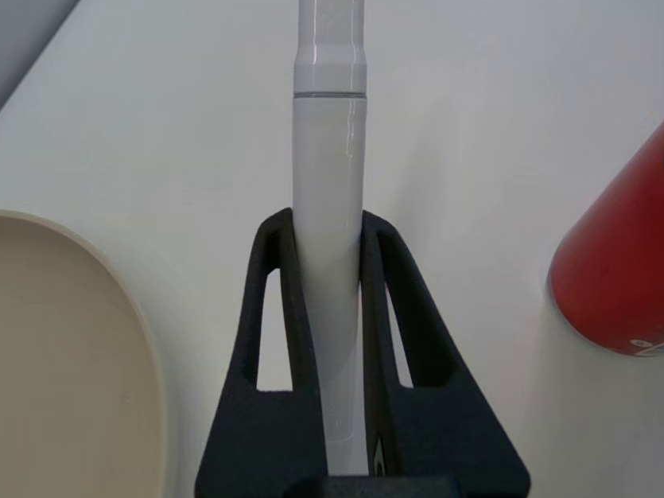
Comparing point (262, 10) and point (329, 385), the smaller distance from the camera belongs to point (329, 385).
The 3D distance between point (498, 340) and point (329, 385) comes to 10.8 centimeters.
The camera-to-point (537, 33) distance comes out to 26.9 centimeters.
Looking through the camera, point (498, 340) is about 21.1 centimeters away.
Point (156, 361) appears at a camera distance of 19.0 centimeters.
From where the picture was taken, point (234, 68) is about 29.0 centimeters away.
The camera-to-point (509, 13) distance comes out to 27.7 centimeters.
